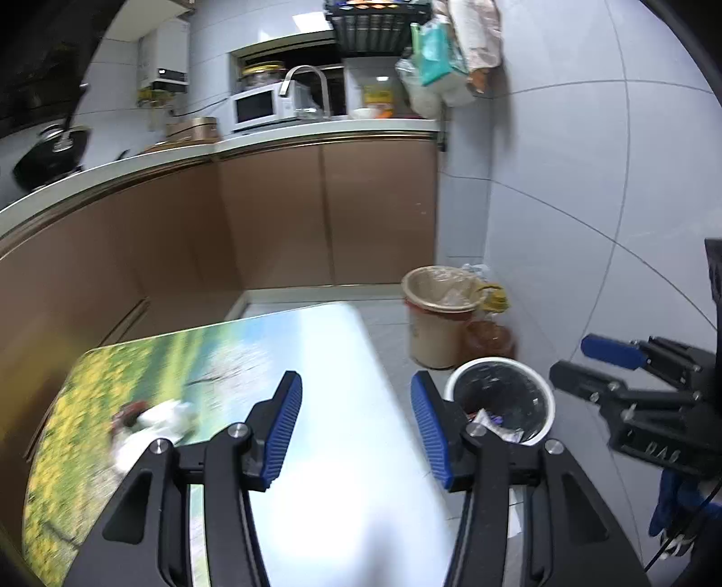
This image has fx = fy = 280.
Looking through the camera, the surface at 131,212 is about 53cm away.
The real-world distance between the surface at 339,510 and the black liner seen at 501,400 is approximately 57cm.
From the viewpoint of this photo, the taller beige bin seen at 436,316 is 79cm away.
The distance between the lens and the black liner seen at 501,400 is 61cm.
